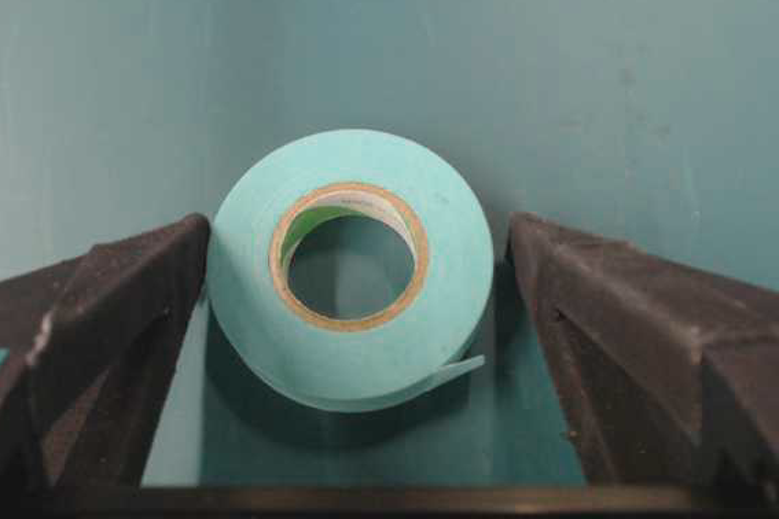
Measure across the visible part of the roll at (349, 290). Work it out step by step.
Real size ≈ 5.4 cm
Edge pixels: (349, 131), (349, 411)
Size in the image = 411 − 131 = 280 px
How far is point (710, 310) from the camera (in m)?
0.098
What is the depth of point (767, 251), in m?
0.169
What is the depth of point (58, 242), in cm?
18.3
